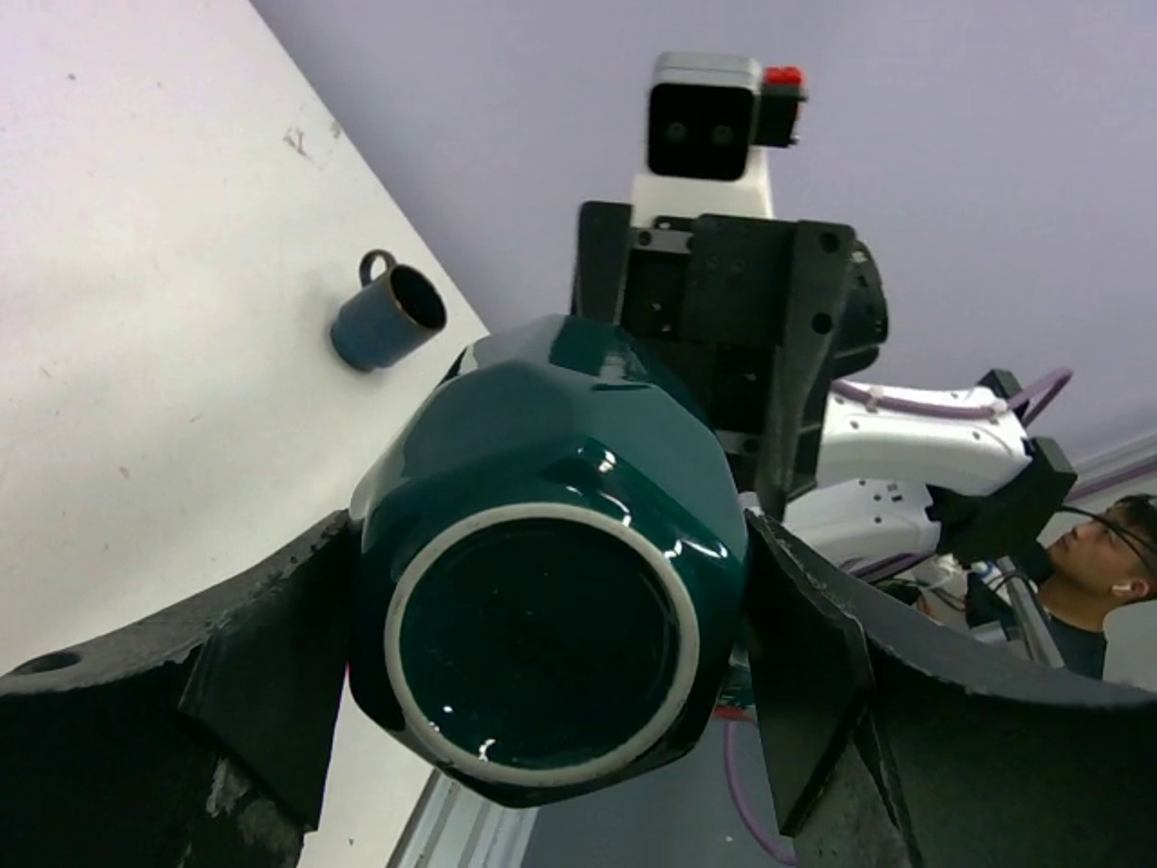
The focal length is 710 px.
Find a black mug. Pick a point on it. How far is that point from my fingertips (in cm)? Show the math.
Where the fingertips would meet: at (550, 556), depth ~ 14.8 cm
Black mug: at (395, 315), depth ~ 54.1 cm
Ahead = object depth - fingertip depth = 54.1 - 14.8 = 39.3 cm
Right of the fingertips ~ -14.2 cm
Down from the fingertips ~ -12.0 cm
Total distance = sqrt(ahead**2 + right**2 + down**2) = sqrt(39.3**2 + (-14.2)**2 + (-12.0)**2) = 43.5 cm
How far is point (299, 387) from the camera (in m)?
0.53
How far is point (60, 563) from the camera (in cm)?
34.3
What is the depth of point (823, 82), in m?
0.68
